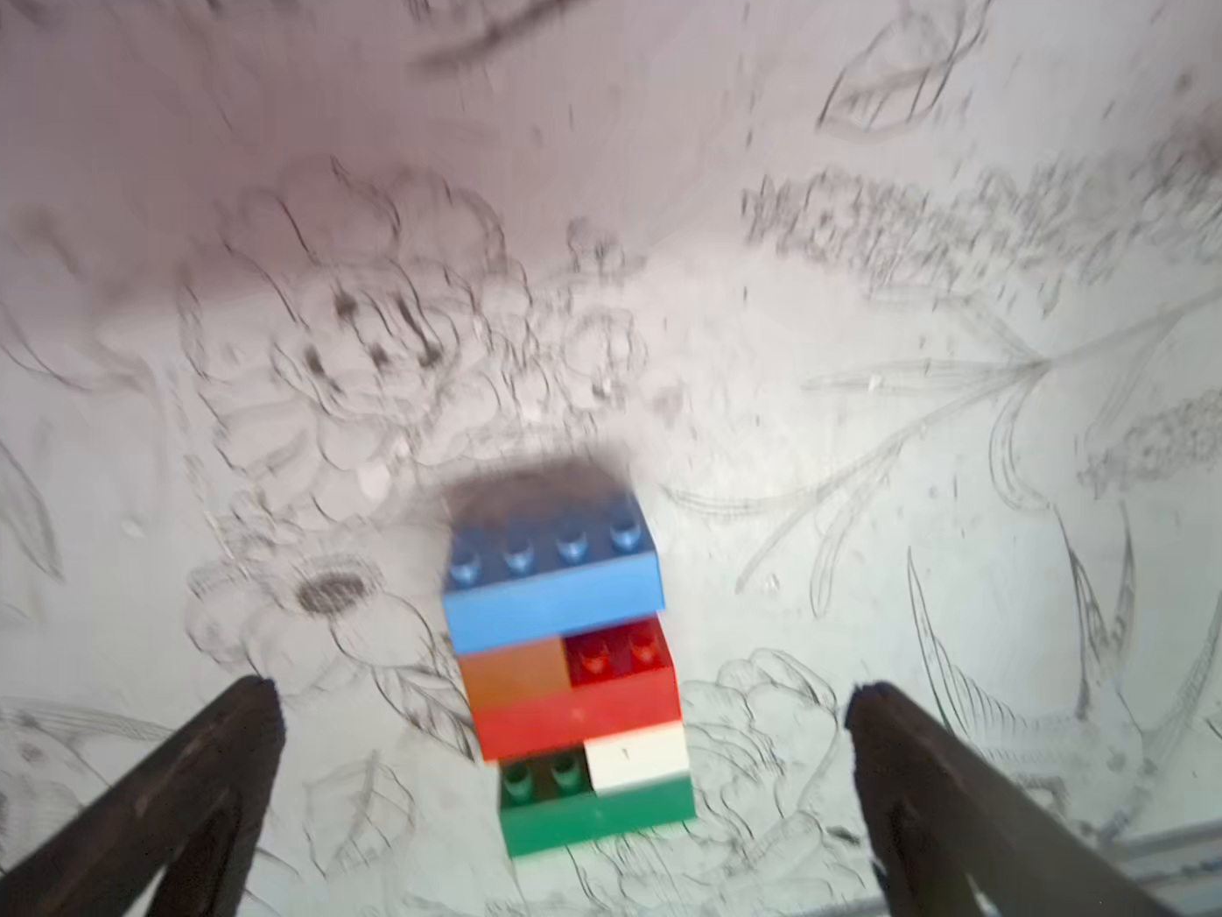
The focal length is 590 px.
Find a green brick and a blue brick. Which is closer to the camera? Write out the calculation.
Green brick: at (552, 813), depth ≈ 19.0 cm
Blue brick: at (558, 575), depth ≈ 16.9 cm
Compare the depths: 16.9 < 19.0
Closer: blue brick
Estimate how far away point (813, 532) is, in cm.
20.8
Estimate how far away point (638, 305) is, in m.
0.18
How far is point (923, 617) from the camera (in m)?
0.22
